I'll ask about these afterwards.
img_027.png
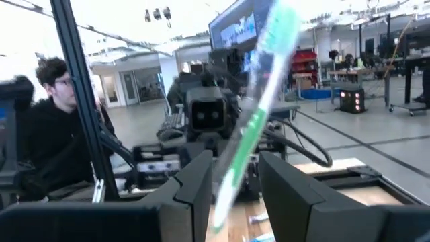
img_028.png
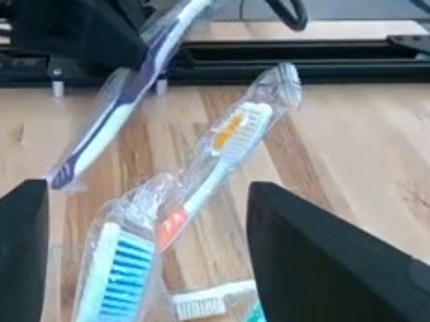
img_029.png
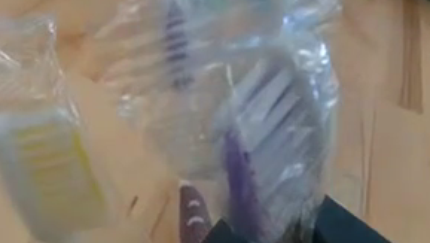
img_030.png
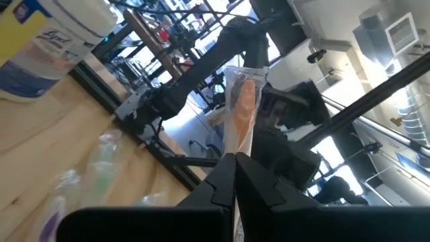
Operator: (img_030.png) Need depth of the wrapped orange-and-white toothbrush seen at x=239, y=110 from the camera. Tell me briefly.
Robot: The depth is 0.13 m.
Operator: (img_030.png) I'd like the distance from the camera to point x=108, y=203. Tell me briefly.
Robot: Close to 0.39 m.
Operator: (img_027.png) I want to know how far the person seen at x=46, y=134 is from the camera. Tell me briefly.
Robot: Roughly 1.03 m.
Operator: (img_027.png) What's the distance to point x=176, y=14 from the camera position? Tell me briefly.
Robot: 4.53 m, roughly.
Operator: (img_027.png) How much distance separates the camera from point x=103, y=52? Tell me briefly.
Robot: Its depth is about 4.54 m.
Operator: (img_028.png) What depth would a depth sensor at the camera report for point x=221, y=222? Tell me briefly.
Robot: It's about 0.46 m away.
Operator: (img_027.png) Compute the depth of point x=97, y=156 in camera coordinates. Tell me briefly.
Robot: Its depth is about 0.56 m.
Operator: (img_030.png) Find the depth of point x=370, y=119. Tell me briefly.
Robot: 3.38 m, roughly.
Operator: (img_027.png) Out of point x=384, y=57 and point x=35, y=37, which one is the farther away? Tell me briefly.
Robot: Looks like point x=384, y=57.
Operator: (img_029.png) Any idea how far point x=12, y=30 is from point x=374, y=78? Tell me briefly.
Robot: About 0.29 m.
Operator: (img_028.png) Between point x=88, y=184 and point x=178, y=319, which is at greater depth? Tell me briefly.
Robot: It would be point x=88, y=184.
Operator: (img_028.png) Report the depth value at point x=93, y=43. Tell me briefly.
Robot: 0.27 m from the camera.
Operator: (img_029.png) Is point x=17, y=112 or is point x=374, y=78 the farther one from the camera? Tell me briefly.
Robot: The more distant is point x=374, y=78.
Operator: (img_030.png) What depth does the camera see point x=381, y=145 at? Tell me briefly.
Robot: The camera is 4.72 m from point x=381, y=145.
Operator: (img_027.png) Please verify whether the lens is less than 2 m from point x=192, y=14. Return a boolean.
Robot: False
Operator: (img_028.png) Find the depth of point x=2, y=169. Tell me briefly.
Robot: The camera is 0.48 m from point x=2, y=169.
